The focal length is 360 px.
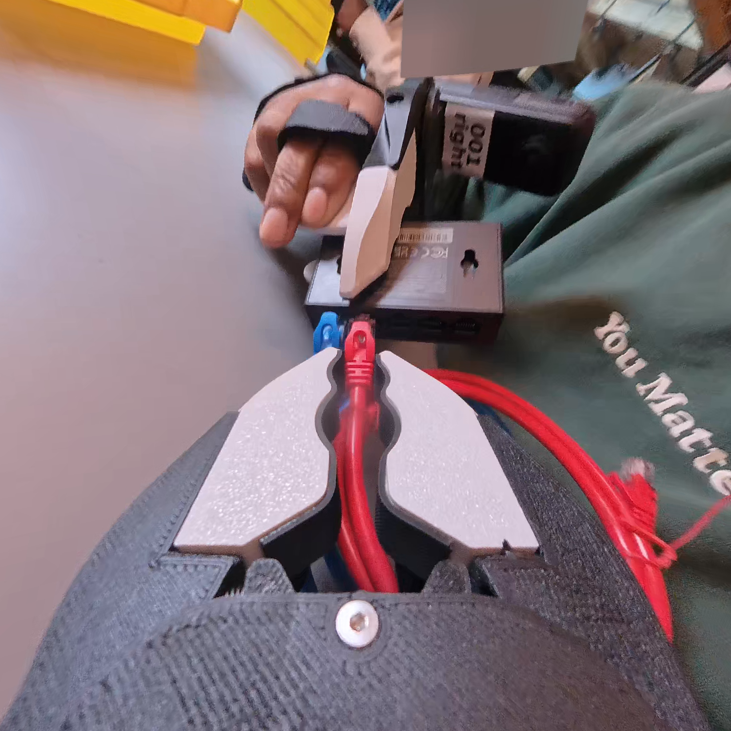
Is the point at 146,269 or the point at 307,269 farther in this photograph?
the point at 307,269

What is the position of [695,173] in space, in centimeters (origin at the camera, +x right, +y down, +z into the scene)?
(22.9, -13.3, 25.9)

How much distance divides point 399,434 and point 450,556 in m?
0.031

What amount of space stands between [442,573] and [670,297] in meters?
0.254

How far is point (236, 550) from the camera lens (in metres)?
0.061

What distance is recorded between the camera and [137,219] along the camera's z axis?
0.186 meters

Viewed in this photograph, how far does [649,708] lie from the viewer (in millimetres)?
44

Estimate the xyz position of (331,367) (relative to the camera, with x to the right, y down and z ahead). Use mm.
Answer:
(-11, 1, 116)

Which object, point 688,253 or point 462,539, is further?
point 688,253

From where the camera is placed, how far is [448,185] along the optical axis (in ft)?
1.246

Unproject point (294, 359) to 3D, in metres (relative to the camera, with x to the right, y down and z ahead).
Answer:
(-0.041, -0.003, 0.204)

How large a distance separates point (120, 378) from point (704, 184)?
373mm

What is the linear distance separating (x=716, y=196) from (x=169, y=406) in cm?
36.2

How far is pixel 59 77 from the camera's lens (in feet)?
0.672

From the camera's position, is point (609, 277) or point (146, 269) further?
point (609, 277)

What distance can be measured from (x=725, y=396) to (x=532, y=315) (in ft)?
0.390

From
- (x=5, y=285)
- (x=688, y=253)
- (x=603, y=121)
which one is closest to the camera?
(x=5, y=285)

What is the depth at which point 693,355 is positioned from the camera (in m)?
0.207

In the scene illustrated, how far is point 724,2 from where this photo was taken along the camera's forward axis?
3.843m

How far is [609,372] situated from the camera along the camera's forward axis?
0.749 ft

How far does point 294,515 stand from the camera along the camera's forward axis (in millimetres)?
67

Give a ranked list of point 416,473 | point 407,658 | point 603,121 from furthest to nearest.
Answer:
point 603,121
point 416,473
point 407,658

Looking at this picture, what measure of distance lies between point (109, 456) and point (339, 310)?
0.325 feet
